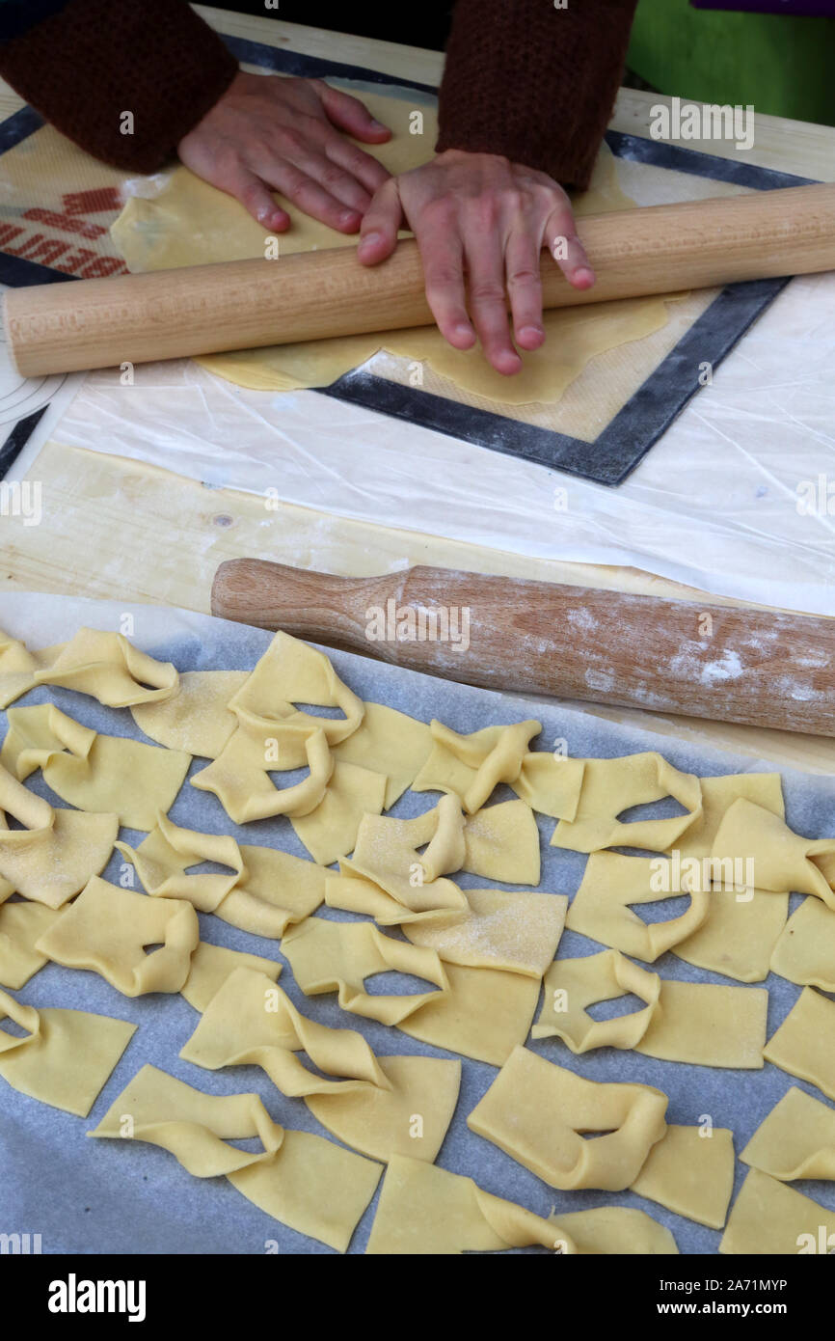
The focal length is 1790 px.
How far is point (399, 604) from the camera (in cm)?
96.6
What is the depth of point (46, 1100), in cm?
84.1
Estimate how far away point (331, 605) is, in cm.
97.7
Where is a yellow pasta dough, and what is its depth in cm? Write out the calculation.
Position in the image: (325, 361)
Opposite edges: (112, 228), (659, 329)
Span in the image = sqrt((659 - 112)^2 + (329 - 228)^2) = 556 px
Physical span ≈ 36.0 cm
Distance = focal length * physical span / span in the image = 1790 * 36.0 / 556 = 115.9 cm
